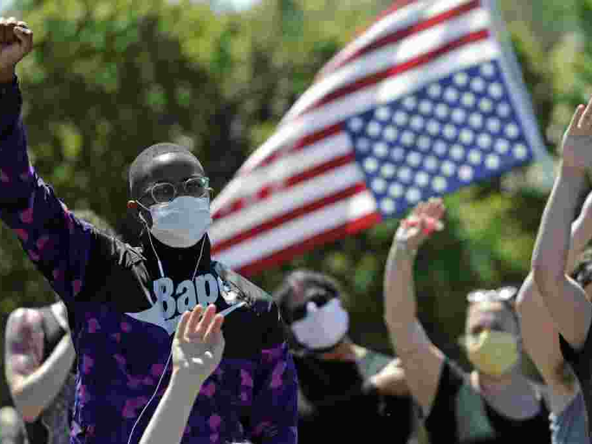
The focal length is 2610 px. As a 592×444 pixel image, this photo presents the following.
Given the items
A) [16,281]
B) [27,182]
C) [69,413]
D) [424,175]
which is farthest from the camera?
[16,281]

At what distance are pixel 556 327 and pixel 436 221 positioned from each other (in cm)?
320

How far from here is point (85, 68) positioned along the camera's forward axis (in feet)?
125

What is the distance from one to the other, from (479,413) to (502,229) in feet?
114

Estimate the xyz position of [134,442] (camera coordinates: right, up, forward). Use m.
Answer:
(-0.41, -0.56, 6.67)

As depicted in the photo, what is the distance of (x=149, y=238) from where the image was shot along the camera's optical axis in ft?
23.6

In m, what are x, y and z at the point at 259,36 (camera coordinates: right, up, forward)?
(-0.64, 3.24, 45.56)

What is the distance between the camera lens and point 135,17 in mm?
38560

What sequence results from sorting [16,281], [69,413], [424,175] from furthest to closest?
[16,281]
[424,175]
[69,413]

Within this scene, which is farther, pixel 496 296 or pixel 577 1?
pixel 577 1

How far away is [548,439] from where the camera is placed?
9962 mm

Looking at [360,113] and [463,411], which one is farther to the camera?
[360,113]

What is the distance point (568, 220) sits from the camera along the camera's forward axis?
7.05m

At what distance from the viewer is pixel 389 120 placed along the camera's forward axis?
14.7 metres

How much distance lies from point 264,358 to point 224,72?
35.4 metres

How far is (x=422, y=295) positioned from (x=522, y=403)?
31.6m

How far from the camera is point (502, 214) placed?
4557cm

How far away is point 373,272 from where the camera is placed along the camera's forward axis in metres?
41.8

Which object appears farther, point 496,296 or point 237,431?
point 496,296

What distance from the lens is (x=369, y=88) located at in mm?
15008

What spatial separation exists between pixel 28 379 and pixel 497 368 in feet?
6.22

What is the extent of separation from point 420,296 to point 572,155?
34781 mm

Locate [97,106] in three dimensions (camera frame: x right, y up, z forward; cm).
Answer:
(-295, 171, 3884)
